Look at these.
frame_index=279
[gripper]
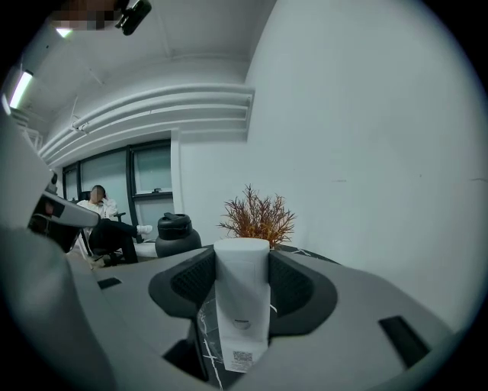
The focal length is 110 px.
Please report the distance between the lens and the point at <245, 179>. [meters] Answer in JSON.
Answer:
{"value_m": 1.58}
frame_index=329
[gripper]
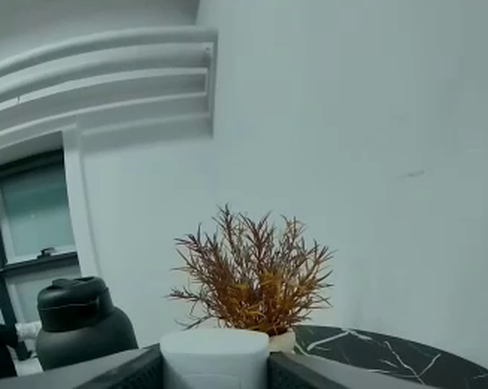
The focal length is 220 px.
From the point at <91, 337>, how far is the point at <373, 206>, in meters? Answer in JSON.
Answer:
{"value_m": 0.52}
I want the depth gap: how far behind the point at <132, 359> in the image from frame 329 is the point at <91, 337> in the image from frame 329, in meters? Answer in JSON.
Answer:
{"value_m": 0.12}
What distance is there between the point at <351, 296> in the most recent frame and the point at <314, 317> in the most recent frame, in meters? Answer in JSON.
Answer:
{"value_m": 0.21}
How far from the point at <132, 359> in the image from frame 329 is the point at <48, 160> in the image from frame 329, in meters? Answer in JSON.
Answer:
{"value_m": 2.09}
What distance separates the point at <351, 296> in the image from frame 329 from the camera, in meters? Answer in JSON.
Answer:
{"value_m": 0.49}
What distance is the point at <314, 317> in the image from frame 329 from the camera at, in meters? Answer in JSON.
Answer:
{"value_m": 0.63}
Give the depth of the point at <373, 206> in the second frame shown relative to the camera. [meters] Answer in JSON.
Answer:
{"value_m": 0.44}
